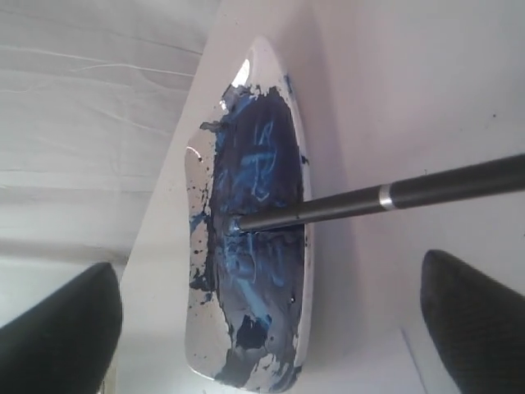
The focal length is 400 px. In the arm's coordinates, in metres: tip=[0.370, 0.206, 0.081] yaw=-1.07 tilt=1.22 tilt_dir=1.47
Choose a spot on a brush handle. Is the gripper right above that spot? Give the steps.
Brush handle: at (502, 176)
Going straight down, the gripper lands at: (461, 290)
Gap right in the picture ≈ 0.051 m
Gap up in the picture ≈ 0.030 m
Picture right, in the arm's axes = (cos(yaw), sin(yaw)) = (cos(-1.07), sin(-1.07)) = (0.480, -0.877)
Picture up, in the arm's axes = (-sin(yaw), cos(yaw)) = (0.877, 0.480)
Move = gap right · picture right + gap up · picture up = 0.051 · (0.480, -0.877) + 0.030 · (0.877, 0.480) = (0.051, -0.030) m
Goal = tip + move = (0.370, 0.206) + (0.051, -0.030) = (0.421, 0.176) m
Distance to move = √(0.051² + (-0.030)²) = 0.059 m
Lined up (within 0.02 m)? 0.059 ≥ 0.02, so no
